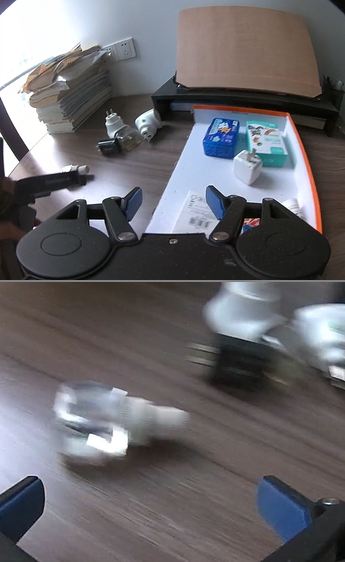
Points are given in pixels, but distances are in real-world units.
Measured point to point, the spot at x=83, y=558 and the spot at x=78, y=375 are 5.4 inches apart.
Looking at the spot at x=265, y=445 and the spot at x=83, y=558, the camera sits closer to the spot at x=83, y=558.
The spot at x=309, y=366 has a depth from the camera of 11.9 inches.
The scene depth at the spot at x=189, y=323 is 12.4 inches.
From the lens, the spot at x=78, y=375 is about 10.1 inches away.
